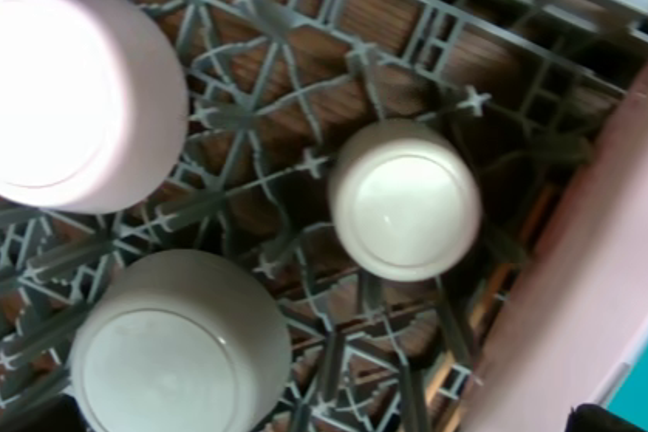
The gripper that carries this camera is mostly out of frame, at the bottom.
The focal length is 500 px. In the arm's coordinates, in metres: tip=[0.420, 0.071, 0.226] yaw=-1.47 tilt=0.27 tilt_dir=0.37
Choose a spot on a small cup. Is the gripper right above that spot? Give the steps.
Small cup: at (57, 89)
Where the gripper would land: (351, 232)
Gap right in the picture: about -0.129 m
Gap up in the picture: about 0.075 m
Picture right, in the arm's axes = (cos(yaw), sin(yaw)) = (cos(-1.47), sin(-1.47)) = (0.101, -0.995)
Picture up, in the arm's axes = (-sin(yaw), cos(yaw)) = (0.995, 0.101)
Move = gap right * picture right + gap up * picture up = -0.129 * (0.101, -0.995) + 0.075 * (0.995, 0.101) = (0.062, 0.136) m
Target = tip + move = (0.420, 0.071) + (0.062, 0.136) = (0.482, 0.207) m
Distance to move = sqrt(0.062^2 + 0.136^2) = 0.149 m
Lined up (within 0.02 m)? 0.149 >= 0.02, so no
